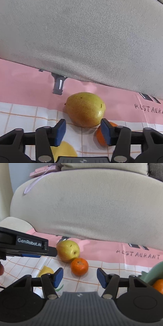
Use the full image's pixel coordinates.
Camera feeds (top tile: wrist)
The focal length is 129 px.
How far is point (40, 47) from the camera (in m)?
0.281
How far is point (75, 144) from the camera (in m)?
0.197
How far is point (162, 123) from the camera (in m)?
0.300
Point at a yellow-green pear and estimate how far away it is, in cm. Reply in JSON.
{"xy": [85, 109], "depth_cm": 19.7}
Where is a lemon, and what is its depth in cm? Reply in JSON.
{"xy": [63, 150], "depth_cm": 18.1}
